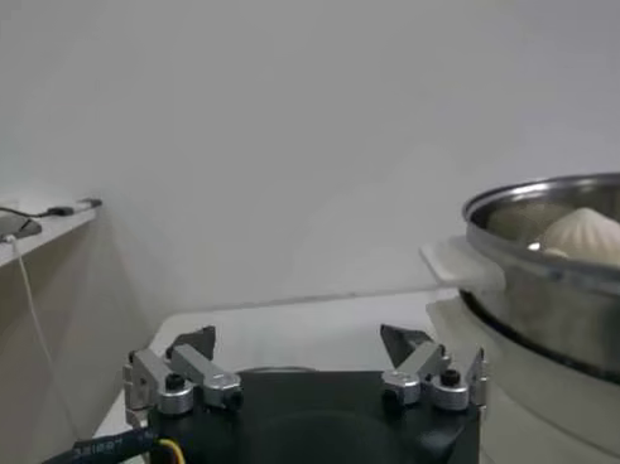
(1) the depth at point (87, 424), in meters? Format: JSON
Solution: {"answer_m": 0.81}
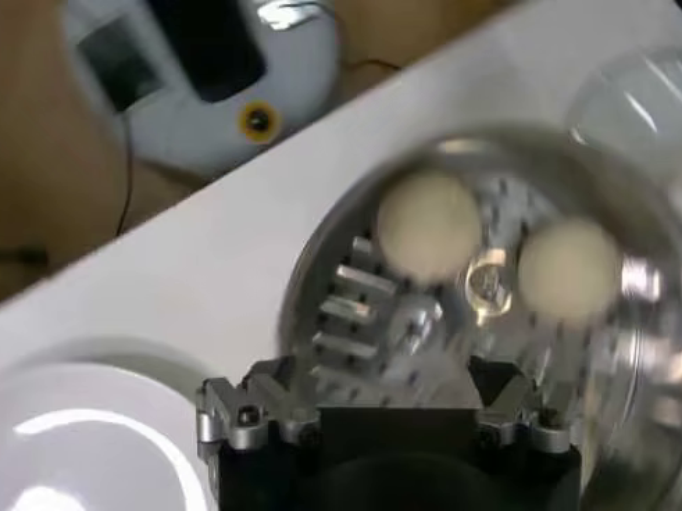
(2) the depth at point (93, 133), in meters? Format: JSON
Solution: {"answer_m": 1.23}
